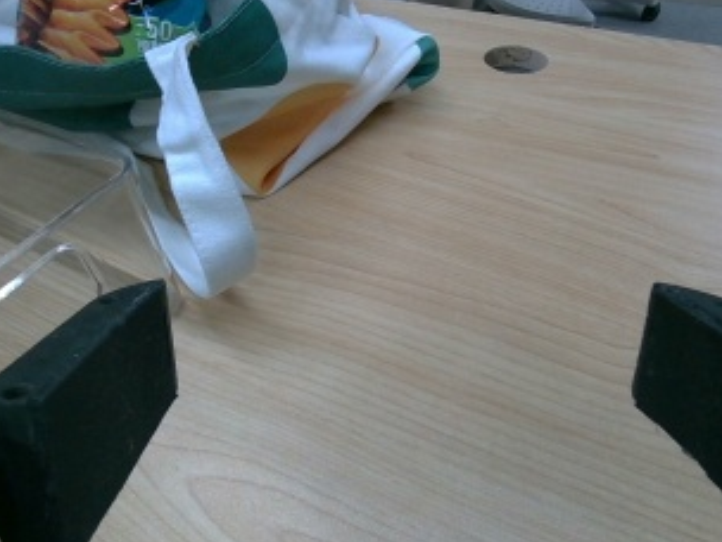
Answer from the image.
0.2 metres — is the surface at (637, 77) closer than that to the camera?
Answer:
no
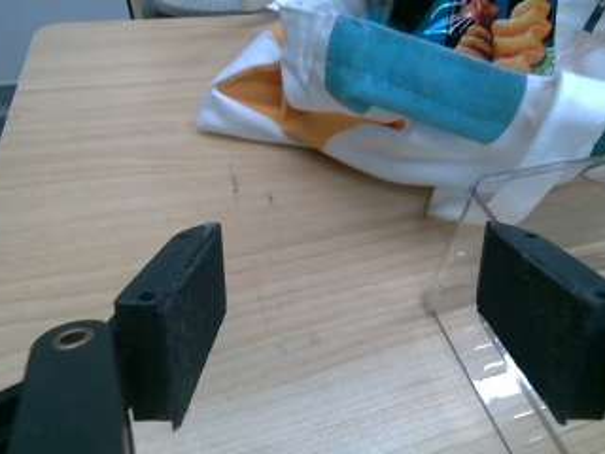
0.2 metres — is the surface at (104, 57) closer than that to the camera?
Answer:
no
